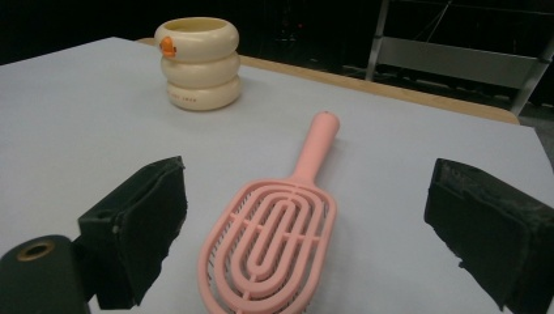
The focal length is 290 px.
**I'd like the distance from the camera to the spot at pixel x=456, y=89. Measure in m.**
Its depth is about 1.888m.

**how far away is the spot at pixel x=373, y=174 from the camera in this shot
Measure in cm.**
It's roughly 28.2cm from the lens.

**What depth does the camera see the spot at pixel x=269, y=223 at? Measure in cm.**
It's roughly 18.7cm from the lens.

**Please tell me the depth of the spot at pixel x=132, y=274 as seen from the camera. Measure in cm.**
Depth: 6.6cm.

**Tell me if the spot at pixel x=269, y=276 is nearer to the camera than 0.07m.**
no

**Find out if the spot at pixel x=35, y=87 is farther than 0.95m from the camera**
no

